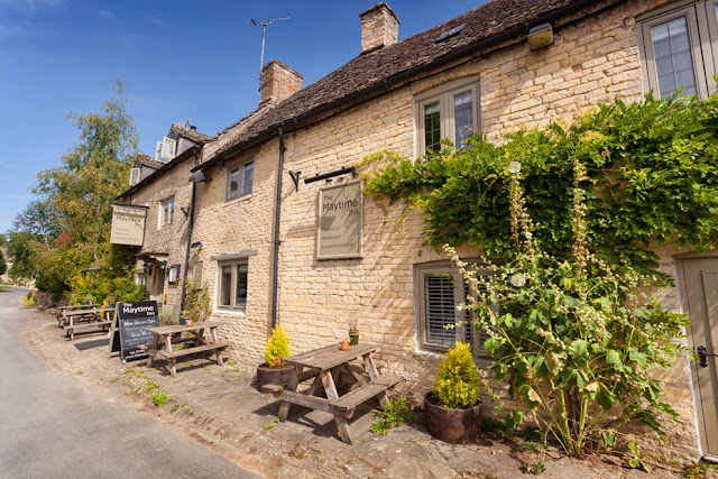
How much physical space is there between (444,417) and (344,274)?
2993 mm

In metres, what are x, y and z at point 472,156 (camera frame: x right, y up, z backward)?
(1.59, 1.16, -4.44)

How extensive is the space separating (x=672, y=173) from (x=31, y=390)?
419 inches

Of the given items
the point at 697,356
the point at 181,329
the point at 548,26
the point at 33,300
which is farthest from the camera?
the point at 33,300

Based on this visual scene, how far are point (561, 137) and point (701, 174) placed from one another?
1349 millimetres

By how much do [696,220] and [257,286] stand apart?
7.62 metres

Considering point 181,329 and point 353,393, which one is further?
point 181,329

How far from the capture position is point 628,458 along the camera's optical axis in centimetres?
339

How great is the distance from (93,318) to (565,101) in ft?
61.1

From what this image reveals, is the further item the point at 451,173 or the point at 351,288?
the point at 351,288

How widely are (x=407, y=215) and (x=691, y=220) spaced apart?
335 cm

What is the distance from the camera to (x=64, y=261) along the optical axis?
1852 cm

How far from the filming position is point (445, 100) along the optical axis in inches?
215

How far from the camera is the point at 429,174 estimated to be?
5.03 meters

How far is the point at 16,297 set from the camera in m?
31.7

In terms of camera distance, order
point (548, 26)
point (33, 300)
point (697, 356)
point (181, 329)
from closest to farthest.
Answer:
point (697, 356) → point (548, 26) → point (181, 329) → point (33, 300)

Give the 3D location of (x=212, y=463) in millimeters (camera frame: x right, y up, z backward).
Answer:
(-1712, -2624, -3721)

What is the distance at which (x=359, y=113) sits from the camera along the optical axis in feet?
21.2

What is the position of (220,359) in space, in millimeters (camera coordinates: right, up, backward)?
(-3418, -2961, -7848)

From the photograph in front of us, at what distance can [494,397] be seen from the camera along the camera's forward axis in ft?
12.5

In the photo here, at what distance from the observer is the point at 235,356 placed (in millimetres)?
8039

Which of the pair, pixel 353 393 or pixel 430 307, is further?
pixel 430 307

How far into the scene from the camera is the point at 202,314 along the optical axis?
9359mm
